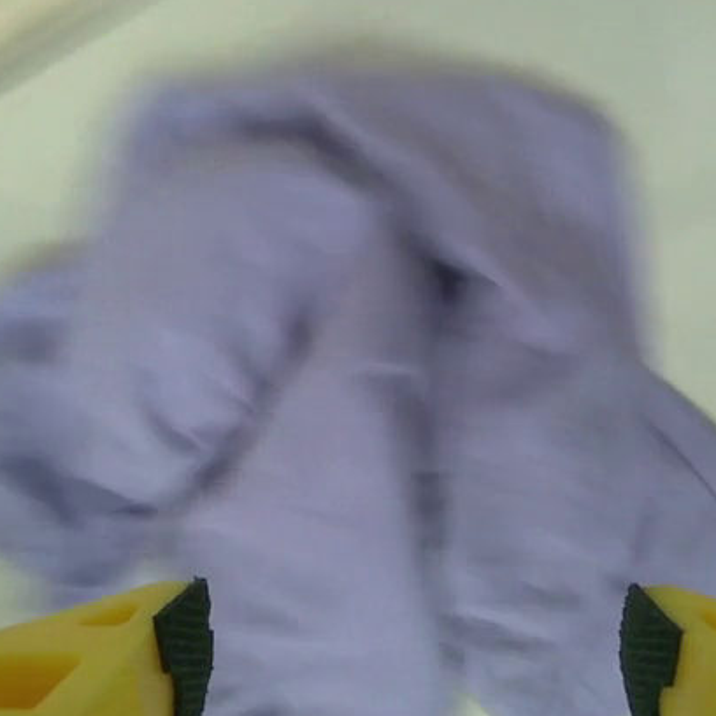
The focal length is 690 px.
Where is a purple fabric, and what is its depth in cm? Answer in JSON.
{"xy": [337, 365], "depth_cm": 28.3}
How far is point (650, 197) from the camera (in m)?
0.249
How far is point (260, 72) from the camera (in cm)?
31.3
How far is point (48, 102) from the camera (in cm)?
36.7
